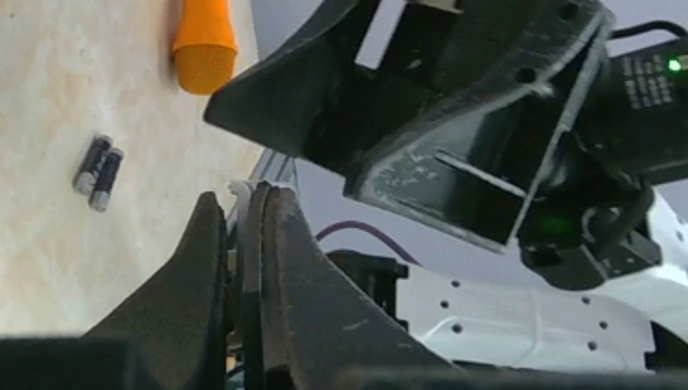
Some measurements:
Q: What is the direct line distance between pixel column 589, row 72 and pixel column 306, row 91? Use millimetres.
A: Looks like 112 millimetres.
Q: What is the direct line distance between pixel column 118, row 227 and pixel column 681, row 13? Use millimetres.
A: Looks like 593 millimetres.
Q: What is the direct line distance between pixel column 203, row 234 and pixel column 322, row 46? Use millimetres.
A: Looks like 224 millimetres.
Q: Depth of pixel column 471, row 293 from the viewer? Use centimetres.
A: About 63.5 centimetres from the camera.
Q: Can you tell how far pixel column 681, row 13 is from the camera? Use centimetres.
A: 80.0 centimetres or so.
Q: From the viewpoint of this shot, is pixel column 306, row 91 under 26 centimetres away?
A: nope
